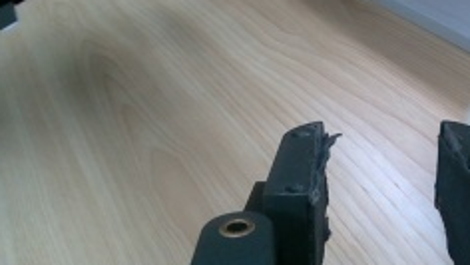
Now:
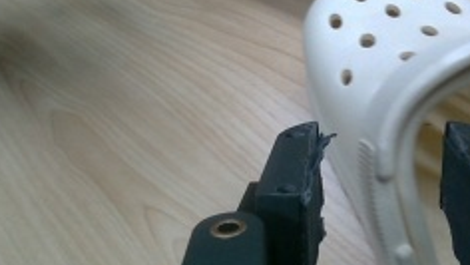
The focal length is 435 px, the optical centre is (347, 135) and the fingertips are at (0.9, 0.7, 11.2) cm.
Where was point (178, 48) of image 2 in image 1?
[287, 97]
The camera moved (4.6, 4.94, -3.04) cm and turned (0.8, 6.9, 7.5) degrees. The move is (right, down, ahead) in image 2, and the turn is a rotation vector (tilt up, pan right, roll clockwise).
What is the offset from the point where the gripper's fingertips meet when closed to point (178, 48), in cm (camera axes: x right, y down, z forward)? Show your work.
Same point in image 1: (287, 97)
Lens distortion: small
Without the rotation = (287, 97) rotated by (-0.8, -6.9, -7.5) degrees = (228, 114)
Parallax in y = 114 - 48 = 66 px
Pixels from centre = 114 - 135 = -21 px
Depth = (focal length * move down - pixels from centre * move ahead) / parallax = (435 * 4.94 - (-21) * (-3.04)) / 66 = (2148.9 - 63.84) / 66 = 2085.06 / 66 = 31.6 cm
Right of the camera = (x - centre x) * depth / focal length = (178 - 347) * 31.6 / 435 = -12.3 cm
Down from the camera = (y - centre y) * depth / focal length = (48 - 135) * 31.6 / 435 = -6.3 cm
From the fingertips = (right, down, depth) - fingertips = (-12.3, -6.3, 31.6) - (0.9, 0.7, 11.2) = (-13.2, -7.0, 20.4) cm
If I closed now, would that point be between the fingertips? no
